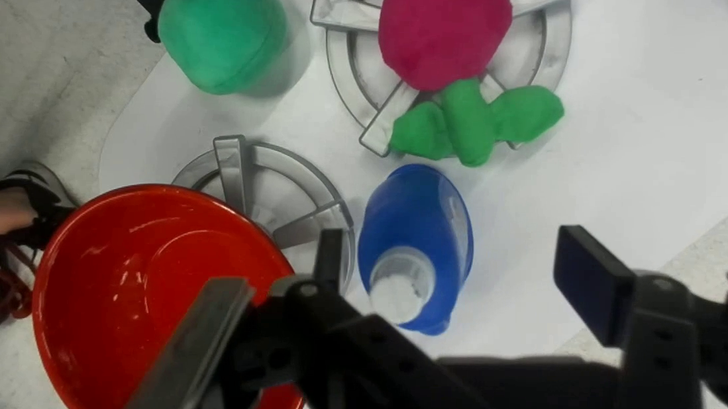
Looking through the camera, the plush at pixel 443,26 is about 0.214 m away.
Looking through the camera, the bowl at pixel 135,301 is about 0.301 m away.
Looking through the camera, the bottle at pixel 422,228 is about 0.193 m away.
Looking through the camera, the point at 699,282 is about 0.641 m away.
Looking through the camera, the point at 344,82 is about 0.275 m away.
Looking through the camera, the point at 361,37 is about 0.274 m away.
